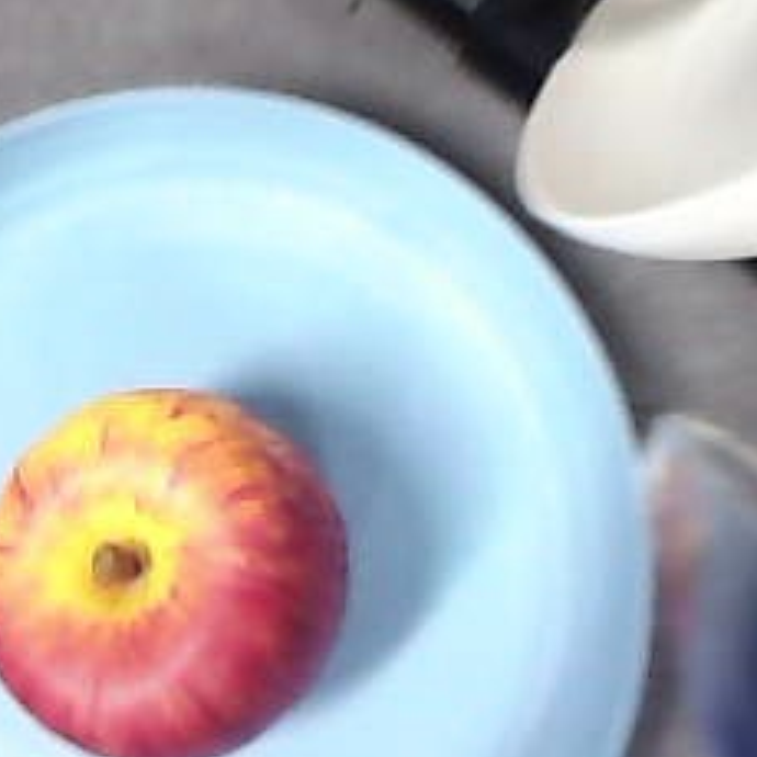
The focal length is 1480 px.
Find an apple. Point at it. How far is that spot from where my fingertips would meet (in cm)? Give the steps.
Where the fingertips would meet: at (265, 459), depth ≈ 13.4 cm
Apple: at (159, 577), depth ≈ 26.4 cm
Ahead = object depth - fingertip depth = 26.4 - 13.4 = 13.0 cm
Right of the fingertips ≈ -1.9 cm
Down from the fingertips ≈ 4.6 cm
Straight-line distance = √(ahead² + right² + down²) = √(13.0² + (-1.9)² + 4.6²) = 13.9 cm
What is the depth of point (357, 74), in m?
0.359
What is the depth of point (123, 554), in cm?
26.6
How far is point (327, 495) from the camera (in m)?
0.286
